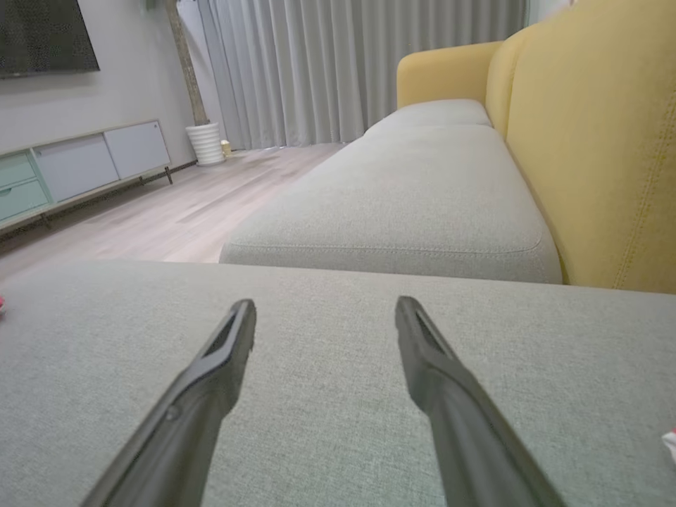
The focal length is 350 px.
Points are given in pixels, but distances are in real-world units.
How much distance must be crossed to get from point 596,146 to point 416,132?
2.645ft

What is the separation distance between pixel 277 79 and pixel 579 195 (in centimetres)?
375.0

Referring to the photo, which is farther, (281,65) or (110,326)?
(281,65)

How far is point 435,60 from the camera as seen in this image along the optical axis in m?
2.47

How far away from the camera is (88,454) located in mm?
188

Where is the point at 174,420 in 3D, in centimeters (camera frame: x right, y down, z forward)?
(-3.2, 3.2, 6.3)

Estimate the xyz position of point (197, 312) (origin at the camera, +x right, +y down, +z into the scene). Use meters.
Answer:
(-0.134, 0.056, 0.322)

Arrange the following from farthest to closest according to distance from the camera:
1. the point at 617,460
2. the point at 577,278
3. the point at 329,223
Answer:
the point at 329,223 > the point at 577,278 > the point at 617,460

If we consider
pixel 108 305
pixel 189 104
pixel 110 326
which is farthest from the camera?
pixel 189 104

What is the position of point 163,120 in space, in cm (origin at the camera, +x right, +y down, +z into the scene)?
(-156.6, -118.6, 311.1)

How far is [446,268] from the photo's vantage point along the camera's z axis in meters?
0.49

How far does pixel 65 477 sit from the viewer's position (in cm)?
17.6

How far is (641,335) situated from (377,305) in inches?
7.49

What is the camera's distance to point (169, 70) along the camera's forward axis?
3178 millimetres

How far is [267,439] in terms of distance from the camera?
0.19 meters

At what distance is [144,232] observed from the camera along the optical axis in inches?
70.04

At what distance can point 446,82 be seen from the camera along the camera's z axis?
8.152 ft

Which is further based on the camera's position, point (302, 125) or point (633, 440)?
point (302, 125)

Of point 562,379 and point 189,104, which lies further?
point 189,104

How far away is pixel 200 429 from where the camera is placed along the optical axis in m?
0.07

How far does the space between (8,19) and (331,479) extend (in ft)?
9.70

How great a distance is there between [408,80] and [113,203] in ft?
7.58

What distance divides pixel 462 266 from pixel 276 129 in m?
3.81
